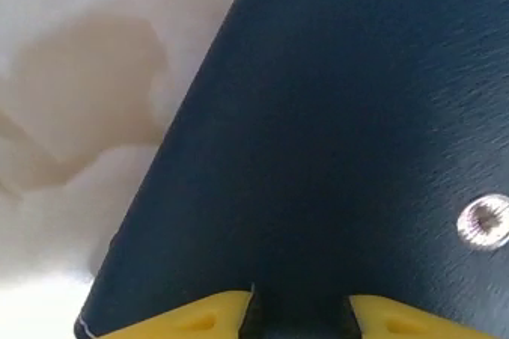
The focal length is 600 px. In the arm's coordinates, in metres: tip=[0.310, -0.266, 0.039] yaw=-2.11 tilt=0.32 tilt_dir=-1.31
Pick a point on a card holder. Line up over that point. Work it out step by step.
Card holder: pixel (458, 71)
Going straight down, the gripper lands at: (302, 322)
Gap right in the picture ≈ 0.021 m
Gap up in the picture ≈ 0.041 m
Picture right, in the arm's axes = (cos(yaw), sin(yaw)) = (cos(-2.11), sin(-2.11)) = (-0.513, -0.858)
Picture up, in the arm's axes = (-sin(yaw), cos(yaw)) = (0.858, -0.513)
Move = gap right × picture right + gap up × picture up = 0.021 × (-0.513, -0.858) + 0.041 × (0.858, -0.513) = (0.024, -0.039) m
Goal = tip + move = (0.310, -0.266) + (0.024, -0.039) = (0.334, -0.305) m
Distance to move = √(0.024² + (-0.039)²) = 0.046 m
Lined up before the move (within 0.02 m)? 0.046 ≥ 0.02, so no
